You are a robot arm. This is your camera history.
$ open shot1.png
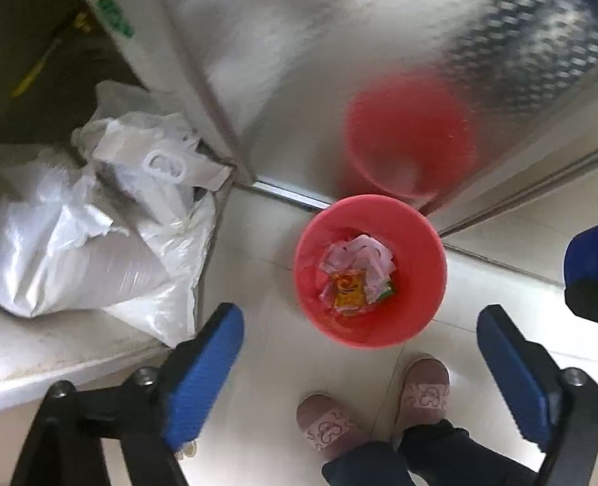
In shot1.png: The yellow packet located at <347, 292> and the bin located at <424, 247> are 0.176 meters apart.
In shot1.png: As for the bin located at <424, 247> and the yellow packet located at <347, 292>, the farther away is the yellow packet.
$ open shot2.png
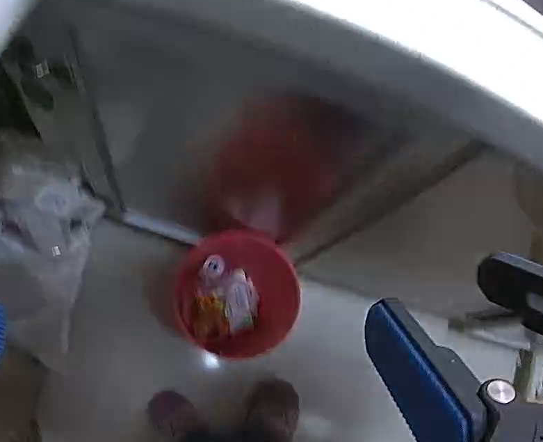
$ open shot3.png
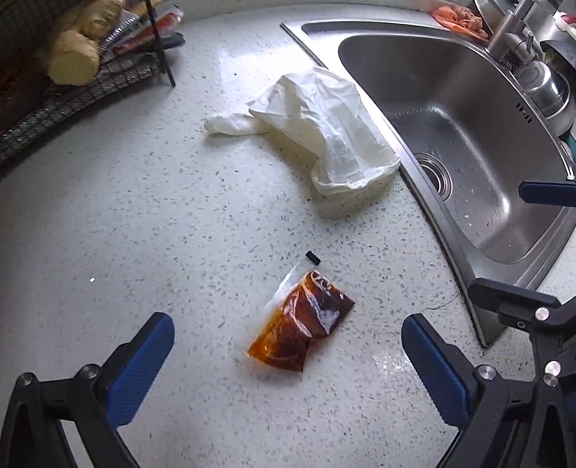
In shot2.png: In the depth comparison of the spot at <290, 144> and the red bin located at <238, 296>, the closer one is the spot at <290, 144>.
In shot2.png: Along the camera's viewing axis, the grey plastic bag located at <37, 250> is 0.665 meters out.
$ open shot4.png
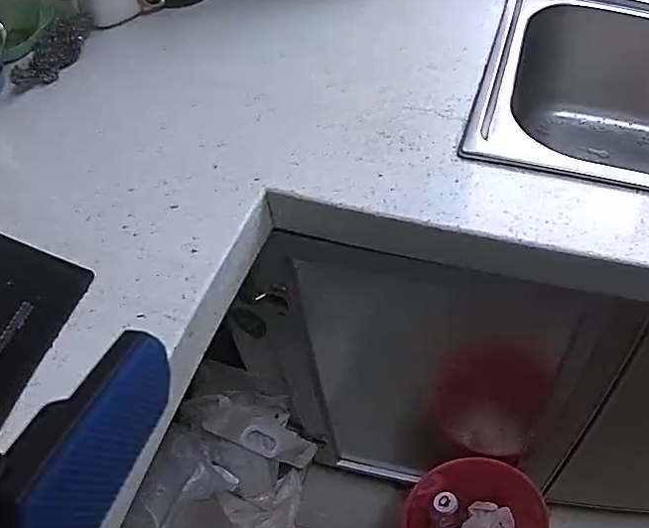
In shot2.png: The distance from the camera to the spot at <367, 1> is 0.222 meters.
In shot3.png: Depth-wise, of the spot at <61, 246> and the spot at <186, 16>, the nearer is the spot at <61, 246>.
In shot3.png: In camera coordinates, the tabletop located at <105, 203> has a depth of 0.167 meters.
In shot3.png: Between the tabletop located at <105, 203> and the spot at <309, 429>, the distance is 0.210 meters.
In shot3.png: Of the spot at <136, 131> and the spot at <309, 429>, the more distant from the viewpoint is the spot at <136, 131>.
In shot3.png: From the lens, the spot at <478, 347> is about 0.156 meters away.
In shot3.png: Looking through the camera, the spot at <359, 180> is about 0.171 meters away.
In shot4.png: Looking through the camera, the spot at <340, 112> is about 0.568 meters away.
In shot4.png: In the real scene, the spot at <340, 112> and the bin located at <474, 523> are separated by 0.712 meters, point to point.
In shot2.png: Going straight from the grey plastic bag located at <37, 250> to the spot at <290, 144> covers 0.519 meters.
